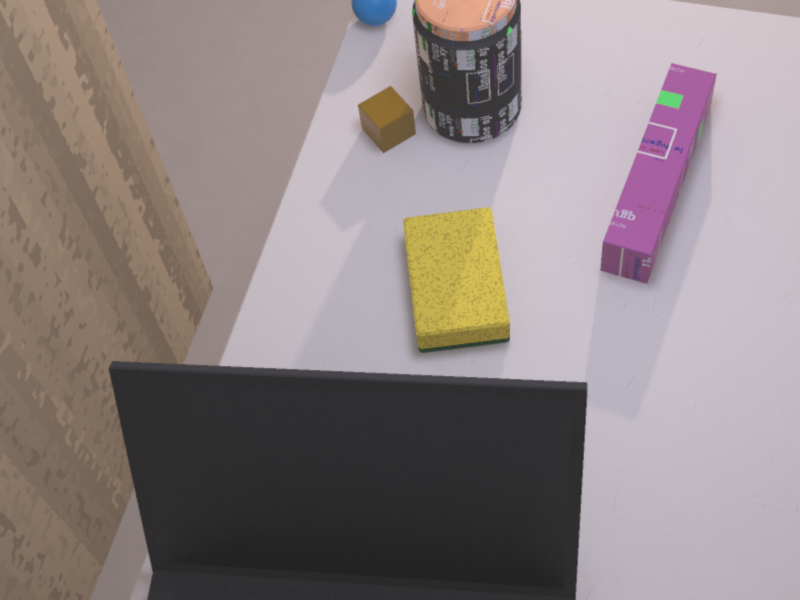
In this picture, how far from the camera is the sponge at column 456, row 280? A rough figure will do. Approx. 40 inches
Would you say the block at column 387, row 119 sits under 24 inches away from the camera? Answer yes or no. No
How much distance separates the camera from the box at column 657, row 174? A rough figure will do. Approx. 40 inches
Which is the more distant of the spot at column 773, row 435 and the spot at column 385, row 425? The spot at column 773, row 435
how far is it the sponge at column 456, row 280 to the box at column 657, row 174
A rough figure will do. Approx. 7 inches
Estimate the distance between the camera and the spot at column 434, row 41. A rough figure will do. Approx. 40 inches
